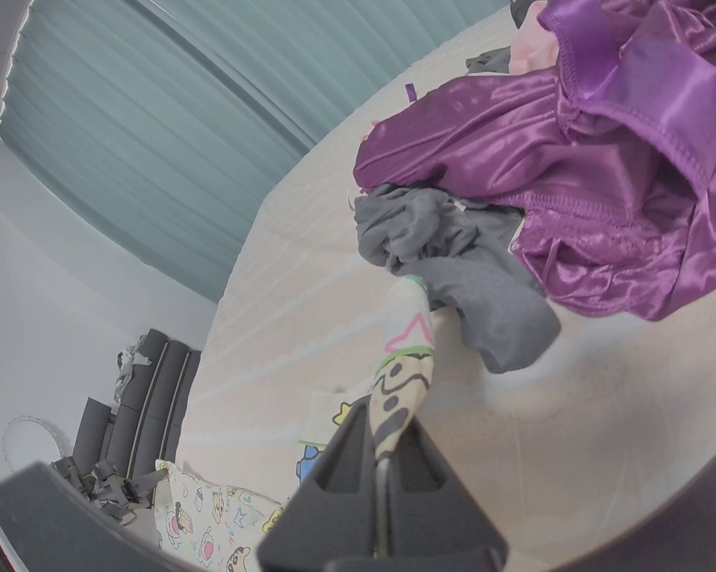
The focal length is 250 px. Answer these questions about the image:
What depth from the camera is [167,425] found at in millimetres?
1298

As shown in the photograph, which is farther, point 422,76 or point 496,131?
point 422,76

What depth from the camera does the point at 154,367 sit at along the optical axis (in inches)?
55.87

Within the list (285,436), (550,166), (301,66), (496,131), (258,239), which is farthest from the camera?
(301,66)

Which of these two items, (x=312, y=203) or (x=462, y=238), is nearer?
(x=462, y=238)

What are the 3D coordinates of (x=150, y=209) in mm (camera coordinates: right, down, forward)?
(-1457, -506, 1367)

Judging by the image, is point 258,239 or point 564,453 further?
point 258,239

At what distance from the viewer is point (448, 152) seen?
0.486 feet

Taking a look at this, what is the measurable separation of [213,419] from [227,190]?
1.44 m

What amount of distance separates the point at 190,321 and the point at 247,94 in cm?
169.7

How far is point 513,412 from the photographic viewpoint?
0.315 ft

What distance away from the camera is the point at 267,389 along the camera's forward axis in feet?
0.82

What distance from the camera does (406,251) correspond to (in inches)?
5.30

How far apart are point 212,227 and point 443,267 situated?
5.967 feet

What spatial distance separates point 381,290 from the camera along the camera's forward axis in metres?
0.20

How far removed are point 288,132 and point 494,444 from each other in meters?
1.43

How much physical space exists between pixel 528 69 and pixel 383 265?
7.19 inches

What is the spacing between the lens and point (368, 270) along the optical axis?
0.755ft

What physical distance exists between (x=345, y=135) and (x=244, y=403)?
70.8 cm

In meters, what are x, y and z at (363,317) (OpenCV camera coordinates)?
(0.005, 0.026, 0.203)

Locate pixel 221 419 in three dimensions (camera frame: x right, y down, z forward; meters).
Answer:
(-0.192, 0.187, 0.300)

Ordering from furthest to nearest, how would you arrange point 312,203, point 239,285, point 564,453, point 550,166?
point 239,285
point 312,203
point 550,166
point 564,453

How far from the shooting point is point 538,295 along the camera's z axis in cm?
8.8
